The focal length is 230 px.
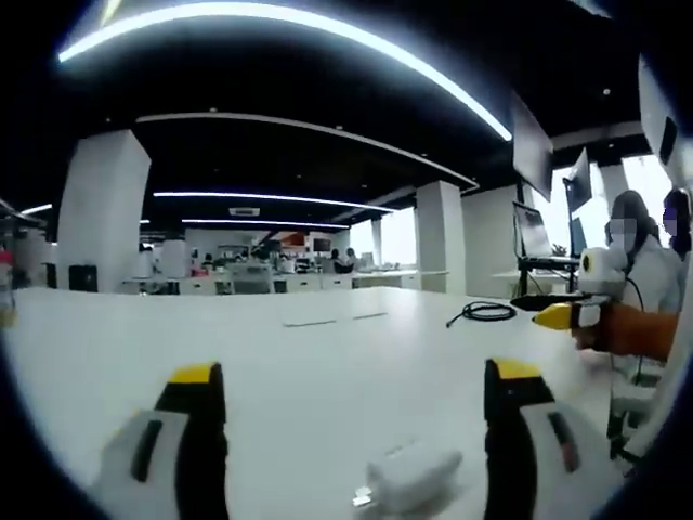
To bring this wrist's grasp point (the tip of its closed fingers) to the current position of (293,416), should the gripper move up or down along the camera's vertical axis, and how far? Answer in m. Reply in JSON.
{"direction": "down", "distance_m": 0.100}

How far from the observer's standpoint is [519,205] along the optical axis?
77.8cm

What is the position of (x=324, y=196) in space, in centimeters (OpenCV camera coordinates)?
(-67.1, -151.8, 543.3)

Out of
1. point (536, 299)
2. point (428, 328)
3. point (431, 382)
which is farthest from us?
point (428, 328)

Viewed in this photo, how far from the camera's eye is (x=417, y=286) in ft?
12.039

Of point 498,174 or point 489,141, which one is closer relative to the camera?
point 489,141

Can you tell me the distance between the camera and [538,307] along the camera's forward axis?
0.862ft

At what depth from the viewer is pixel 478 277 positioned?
4.698m

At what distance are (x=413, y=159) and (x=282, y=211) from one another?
3757 millimetres

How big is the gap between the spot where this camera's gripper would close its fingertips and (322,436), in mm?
104

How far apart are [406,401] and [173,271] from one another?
258.6cm

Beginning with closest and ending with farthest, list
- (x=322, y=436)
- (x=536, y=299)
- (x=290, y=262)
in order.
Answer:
(x=322, y=436) < (x=536, y=299) < (x=290, y=262)

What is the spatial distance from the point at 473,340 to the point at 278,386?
339 mm

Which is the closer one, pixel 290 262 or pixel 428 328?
pixel 428 328

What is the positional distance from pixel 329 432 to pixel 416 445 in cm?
7.4

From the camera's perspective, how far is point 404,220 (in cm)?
598.9

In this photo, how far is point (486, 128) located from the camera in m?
2.599

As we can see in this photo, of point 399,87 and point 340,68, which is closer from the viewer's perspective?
point 340,68

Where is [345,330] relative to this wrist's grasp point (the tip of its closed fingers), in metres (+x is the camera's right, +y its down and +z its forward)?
(-0.010, 0.109, 0.364)

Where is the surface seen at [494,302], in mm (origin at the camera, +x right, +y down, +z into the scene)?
(499, 154, 678)

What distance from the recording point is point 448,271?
425.9 cm

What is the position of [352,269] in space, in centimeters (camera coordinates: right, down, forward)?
(1.2, 17.4, 380.8)

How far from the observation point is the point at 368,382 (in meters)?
0.250

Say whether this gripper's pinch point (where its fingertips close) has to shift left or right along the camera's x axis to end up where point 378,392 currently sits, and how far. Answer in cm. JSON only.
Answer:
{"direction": "right", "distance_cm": 3.3}

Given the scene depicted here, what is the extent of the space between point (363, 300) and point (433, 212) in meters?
4.182

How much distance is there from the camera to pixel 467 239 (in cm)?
503.2

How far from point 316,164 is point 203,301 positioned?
3.613 m
